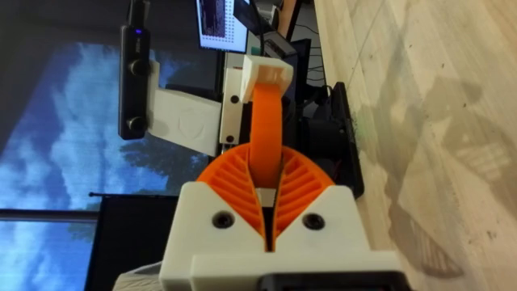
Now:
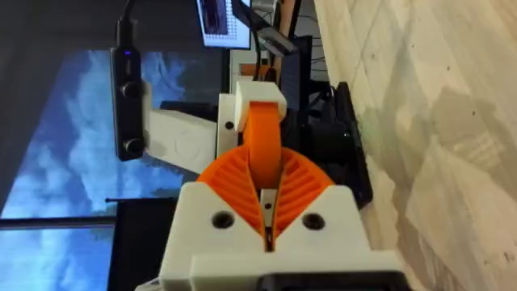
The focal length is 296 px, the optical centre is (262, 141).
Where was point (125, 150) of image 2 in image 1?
[128, 128]
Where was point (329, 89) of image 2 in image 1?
[325, 90]
